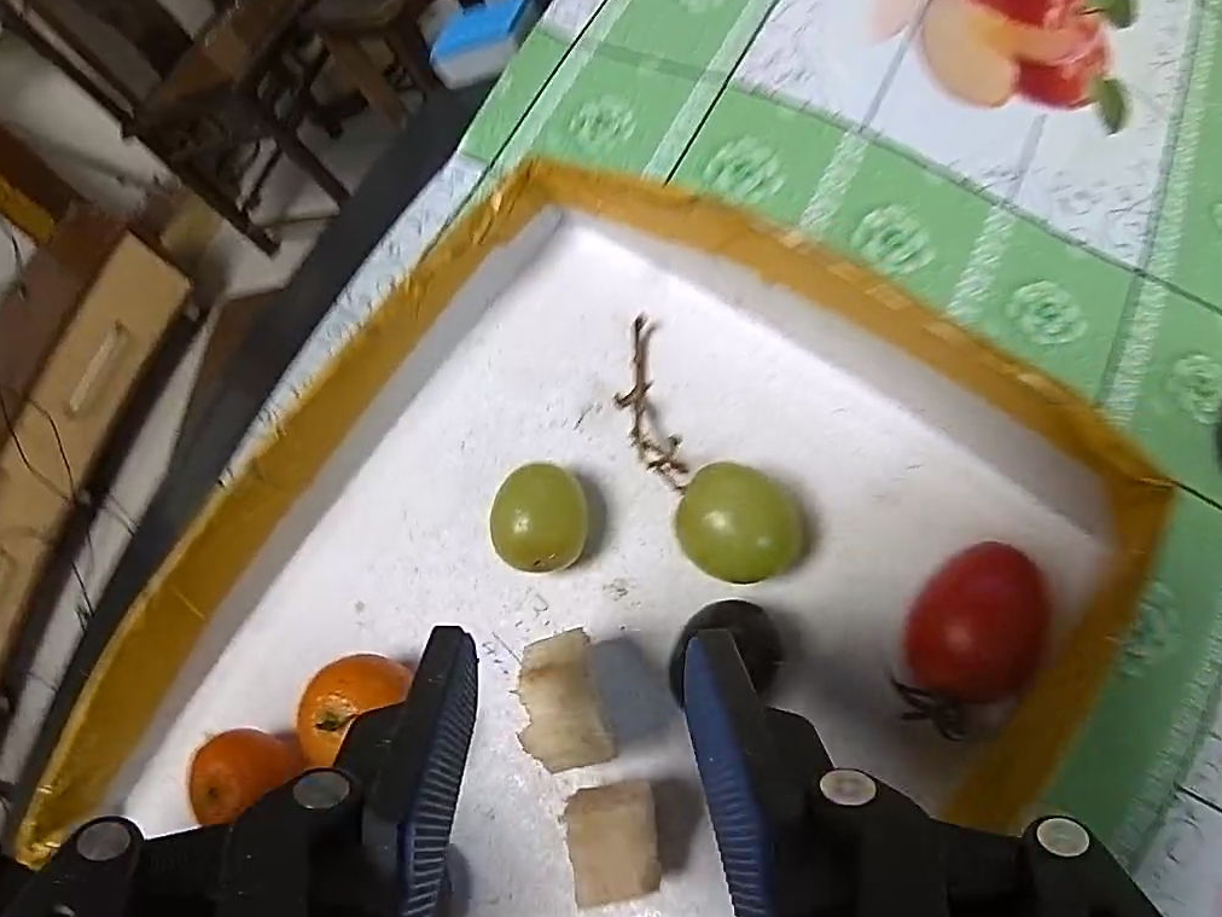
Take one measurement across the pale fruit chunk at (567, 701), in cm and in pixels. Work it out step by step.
Physical size ≈ 1.6 cm
Edges: (524, 711), (598, 694)
Size in pixels = √((598 − 524)² + (711 − 694)²) = 76 px
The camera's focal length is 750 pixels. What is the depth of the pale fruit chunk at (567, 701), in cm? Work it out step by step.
Depth = focal length × physical size ÷ size in pixels = 750 × 1.6 ÷ 76 = 15.8 cm
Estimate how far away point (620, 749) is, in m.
0.167
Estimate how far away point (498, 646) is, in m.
0.187
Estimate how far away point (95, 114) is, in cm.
139.4
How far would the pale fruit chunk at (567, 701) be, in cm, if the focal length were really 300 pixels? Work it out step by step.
Depth = focal length × physical size ÷ size in pixels = 300 × 1.6 ÷ 76 = 6.3 cm
